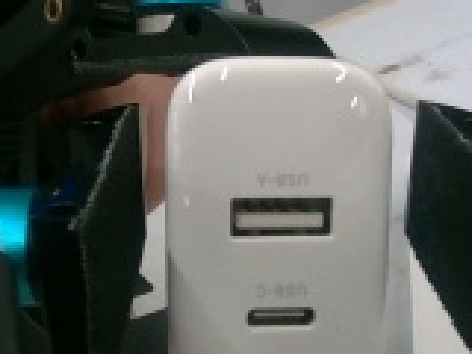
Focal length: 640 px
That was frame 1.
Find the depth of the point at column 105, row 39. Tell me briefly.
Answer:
I'd say 11.3 centimetres.
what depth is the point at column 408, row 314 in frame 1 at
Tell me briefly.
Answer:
The camera is 26.3 centimetres from the point at column 408, row 314 in frame 1.
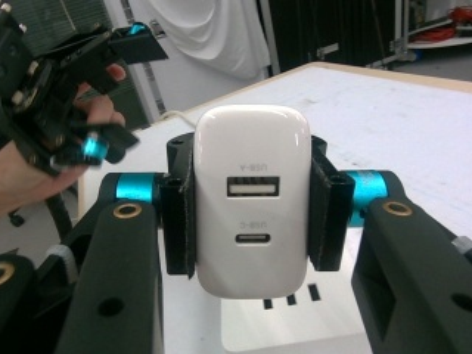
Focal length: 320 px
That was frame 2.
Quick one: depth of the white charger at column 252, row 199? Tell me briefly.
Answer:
Somewhere near 9.5 centimetres.
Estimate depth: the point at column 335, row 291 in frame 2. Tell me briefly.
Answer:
18.9 centimetres, roughly.
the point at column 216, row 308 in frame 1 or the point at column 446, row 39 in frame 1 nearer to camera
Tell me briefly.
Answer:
Looks like the point at column 216, row 308 in frame 1.
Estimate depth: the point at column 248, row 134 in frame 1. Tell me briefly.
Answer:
About 8.7 centimetres.
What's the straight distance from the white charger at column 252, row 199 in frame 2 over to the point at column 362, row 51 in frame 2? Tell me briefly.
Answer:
Best guess: 188.4 centimetres.
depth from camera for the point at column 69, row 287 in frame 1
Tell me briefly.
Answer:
7.5 centimetres from the camera.
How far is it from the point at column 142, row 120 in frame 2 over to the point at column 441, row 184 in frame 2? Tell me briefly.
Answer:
Around 189.8 centimetres, point to point.
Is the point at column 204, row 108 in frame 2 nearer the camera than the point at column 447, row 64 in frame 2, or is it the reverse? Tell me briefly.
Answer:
the point at column 204, row 108 in frame 2
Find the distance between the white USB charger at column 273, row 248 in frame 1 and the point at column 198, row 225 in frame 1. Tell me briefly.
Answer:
Roughly 1.1 centimetres.
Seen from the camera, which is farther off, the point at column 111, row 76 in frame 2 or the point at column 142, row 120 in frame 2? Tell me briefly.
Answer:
That's the point at column 142, row 120 in frame 2.
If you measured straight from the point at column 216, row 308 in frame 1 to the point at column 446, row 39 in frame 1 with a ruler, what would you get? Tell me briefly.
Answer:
That's roughly 44.9 centimetres.
